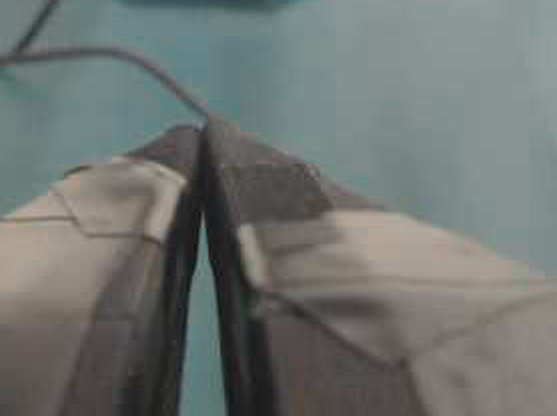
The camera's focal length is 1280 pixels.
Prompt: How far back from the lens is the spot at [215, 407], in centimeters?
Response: It's 50.5 centimeters away.

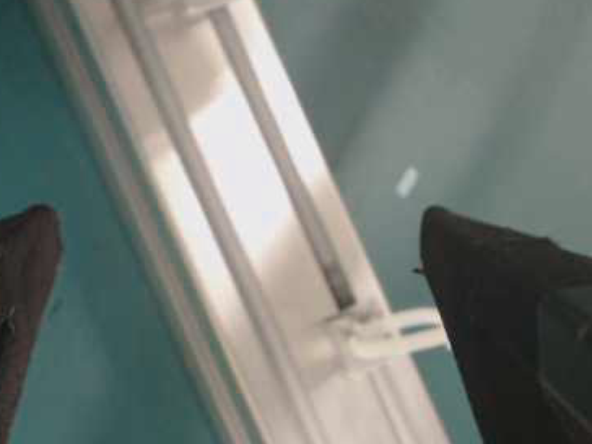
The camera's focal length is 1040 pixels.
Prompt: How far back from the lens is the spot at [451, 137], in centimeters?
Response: It's 39.8 centimeters away.

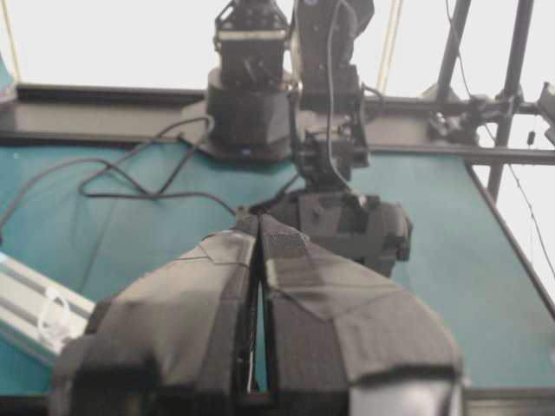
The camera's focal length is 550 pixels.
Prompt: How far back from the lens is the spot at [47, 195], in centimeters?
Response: It's 68.8 centimeters away.

